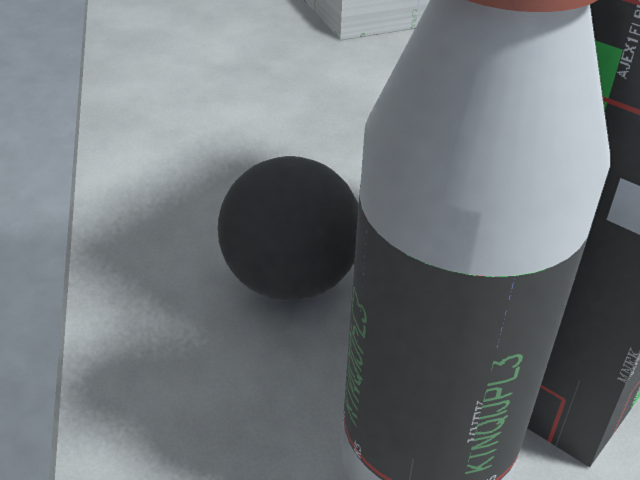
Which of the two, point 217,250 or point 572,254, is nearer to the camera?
point 572,254

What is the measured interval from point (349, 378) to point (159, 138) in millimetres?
187

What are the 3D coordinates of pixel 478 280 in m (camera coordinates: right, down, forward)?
(0.030, 0.008, 0.148)

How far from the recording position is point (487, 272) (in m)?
0.15

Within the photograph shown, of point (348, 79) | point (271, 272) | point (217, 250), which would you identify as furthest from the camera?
point (348, 79)

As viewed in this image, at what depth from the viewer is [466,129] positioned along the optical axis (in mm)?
134

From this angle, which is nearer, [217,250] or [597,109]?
[597,109]

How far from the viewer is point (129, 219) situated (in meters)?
0.30

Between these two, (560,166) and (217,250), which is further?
(217,250)

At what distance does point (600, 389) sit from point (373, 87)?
0.724 feet

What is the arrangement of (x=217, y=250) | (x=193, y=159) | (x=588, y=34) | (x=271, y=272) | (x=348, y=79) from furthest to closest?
1. (x=348, y=79)
2. (x=193, y=159)
3. (x=217, y=250)
4. (x=271, y=272)
5. (x=588, y=34)

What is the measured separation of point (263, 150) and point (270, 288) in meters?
0.11

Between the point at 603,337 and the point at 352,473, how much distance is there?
0.245 feet

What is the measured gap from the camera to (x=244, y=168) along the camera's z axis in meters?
0.33

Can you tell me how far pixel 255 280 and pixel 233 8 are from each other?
256 mm

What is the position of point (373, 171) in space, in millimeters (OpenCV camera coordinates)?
(10, -13, 150)

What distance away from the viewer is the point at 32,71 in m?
1.69

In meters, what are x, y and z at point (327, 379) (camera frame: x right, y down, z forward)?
(0.002, 0.043, 0.242)

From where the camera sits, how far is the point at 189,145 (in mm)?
342

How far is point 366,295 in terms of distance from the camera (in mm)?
169

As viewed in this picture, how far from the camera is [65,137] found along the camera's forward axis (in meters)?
1.50

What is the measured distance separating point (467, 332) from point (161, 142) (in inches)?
8.65

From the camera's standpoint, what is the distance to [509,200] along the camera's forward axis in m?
0.14
